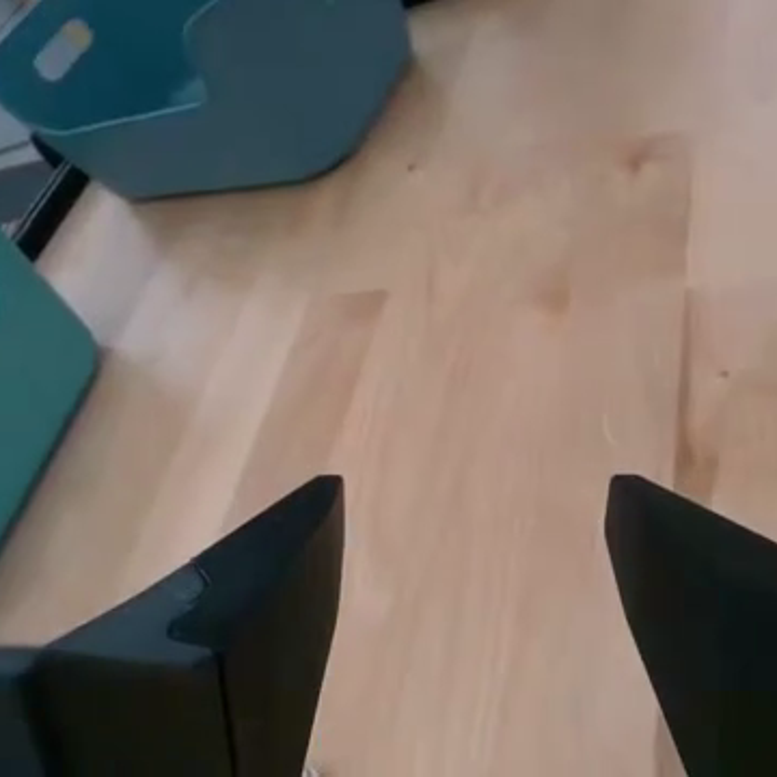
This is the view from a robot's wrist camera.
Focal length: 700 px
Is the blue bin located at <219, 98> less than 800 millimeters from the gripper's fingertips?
yes
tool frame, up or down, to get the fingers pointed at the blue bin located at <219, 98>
up
